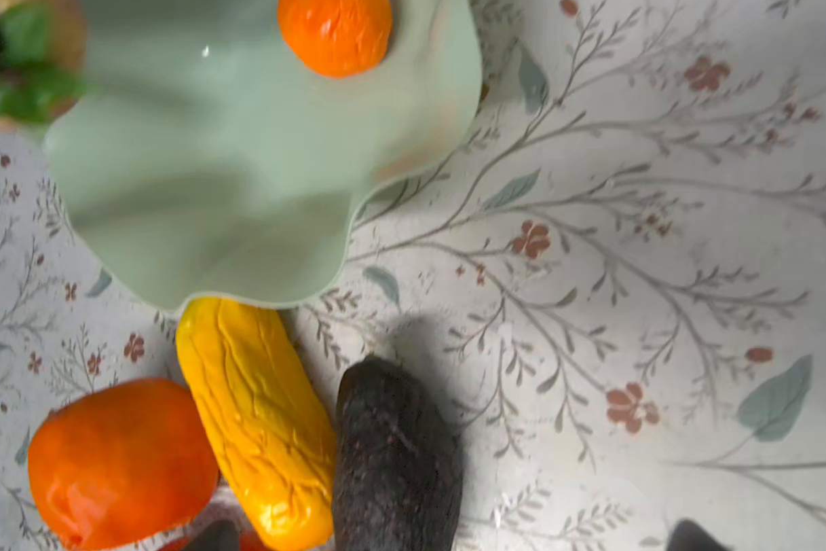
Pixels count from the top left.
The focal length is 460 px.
Query: If you swept your eyes down from the top edge of the picture, which of the ridged yellow fruit @ (267, 424) or the small orange @ (335, 20) would you come to first?
Result: The small orange
Query: Suppose the photo fades out column by column, beginning on the right. Is the ridged yellow fruit @ (267, 424) gone before the middle of the picture?
Result: No
Query: Scanning sideways across the image, starting from which edge, left or right, would the ridged yellow fruit @ (267, 424) turn up later?
Result: Right
